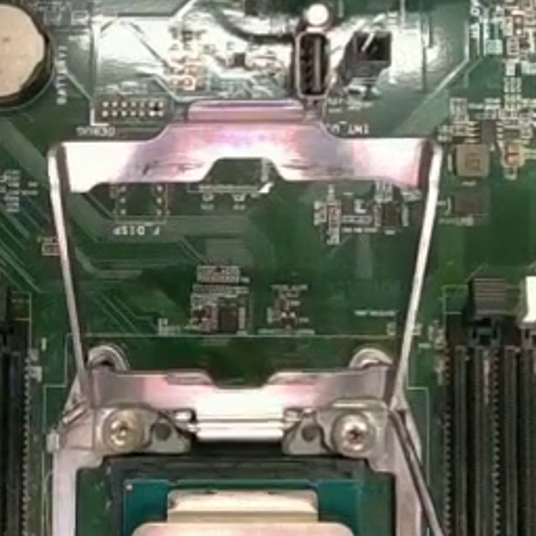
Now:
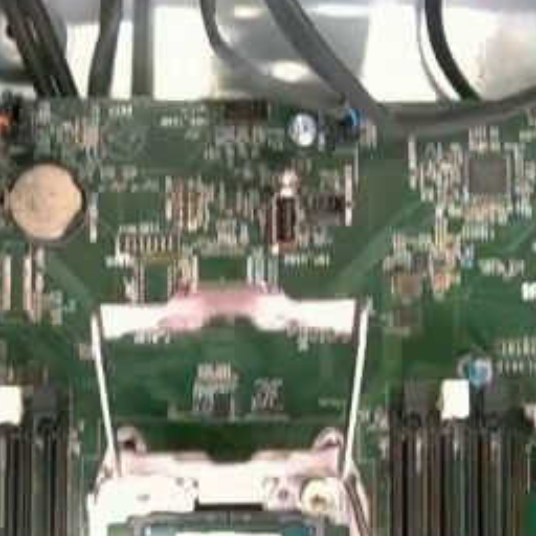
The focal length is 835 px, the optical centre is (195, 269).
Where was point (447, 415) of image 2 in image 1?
[531, 320]
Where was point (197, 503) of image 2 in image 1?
[195, 440]
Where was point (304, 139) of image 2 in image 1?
out of view
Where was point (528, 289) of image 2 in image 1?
out of view
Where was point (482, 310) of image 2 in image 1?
out of view
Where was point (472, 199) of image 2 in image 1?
out of view
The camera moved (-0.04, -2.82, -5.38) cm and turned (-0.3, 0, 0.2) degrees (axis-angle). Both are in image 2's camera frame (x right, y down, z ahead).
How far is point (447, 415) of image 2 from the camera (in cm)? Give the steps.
Same point in image 1: (531, 320)
Lens distortion: small
With the camera's turn undone = (531, 320) rotated by (0.3, 0, -0.2) degrees = (531, 314)
Shift in y = 314 − 415 = -101 px
Pixels from centre = 314 − 269 = 45 px
Depth = (focal length × move down − pixels from centre × move ahead) / shift = (835 × (-2.82) − 45 × (-5.38)) / (-101) = (-2354.7 − (-242.1)) / (-101) = -2112.6 / (-101) = 20.9 cm
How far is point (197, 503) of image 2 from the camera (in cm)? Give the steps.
Same point in image 1: (195, 440)
Lens distortion: small
With the camera's turn undone = (195, 440) rotated by (0.3, 0, -0.2) degrees = (196, 435)
Shift in y = 435 − 503 = -68 px
Pixels from centre = 435 − 269 = 166 px
Depth = (focal length × move down − pixels from centre × move ahead) / shift = (835 × (-2.82) − 166 × (-5.38)) / (-68) = (-2354.7 − (-893.08)) / (-68) = -1461.62 / (-68) = 21.5 cm
